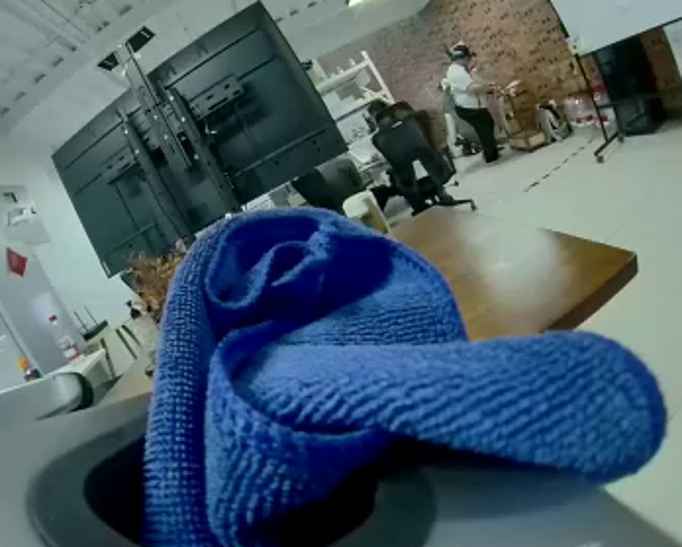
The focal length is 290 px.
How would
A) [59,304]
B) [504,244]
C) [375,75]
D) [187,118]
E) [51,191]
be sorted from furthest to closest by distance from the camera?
[375,75]
[51,191]
[59,304]
[187,118]
[504,244]

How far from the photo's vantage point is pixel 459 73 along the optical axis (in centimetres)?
317.2

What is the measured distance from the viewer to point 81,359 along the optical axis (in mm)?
834

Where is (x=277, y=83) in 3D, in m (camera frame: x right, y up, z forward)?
(-0.194, 0.689, 0.934)

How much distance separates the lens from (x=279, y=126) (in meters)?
0.97

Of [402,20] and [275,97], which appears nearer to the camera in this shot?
[275,97]

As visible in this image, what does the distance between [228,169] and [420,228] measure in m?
0.70

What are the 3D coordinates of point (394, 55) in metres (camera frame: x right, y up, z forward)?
(0.917, 2.912, 3.603)

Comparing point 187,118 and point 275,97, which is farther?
point 275,97

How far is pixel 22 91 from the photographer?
4.166 feet

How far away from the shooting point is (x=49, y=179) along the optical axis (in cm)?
185.4

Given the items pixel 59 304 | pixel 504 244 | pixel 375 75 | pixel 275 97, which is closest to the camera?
pixel 504 244

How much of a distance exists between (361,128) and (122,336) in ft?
11.84

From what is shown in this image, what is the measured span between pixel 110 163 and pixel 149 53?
231.4 cm

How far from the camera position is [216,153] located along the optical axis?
38.13 inches

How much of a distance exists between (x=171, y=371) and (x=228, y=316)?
0.074ft

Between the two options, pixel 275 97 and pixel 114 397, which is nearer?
pixel 114 397

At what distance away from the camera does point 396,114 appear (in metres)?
2.33

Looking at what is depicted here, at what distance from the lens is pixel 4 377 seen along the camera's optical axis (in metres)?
0.56

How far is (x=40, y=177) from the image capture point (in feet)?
5.67

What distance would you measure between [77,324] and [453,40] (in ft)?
17.97

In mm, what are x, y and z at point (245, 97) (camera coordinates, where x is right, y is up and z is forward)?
(-312, 644, 924)

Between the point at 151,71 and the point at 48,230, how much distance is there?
2021 millimetres
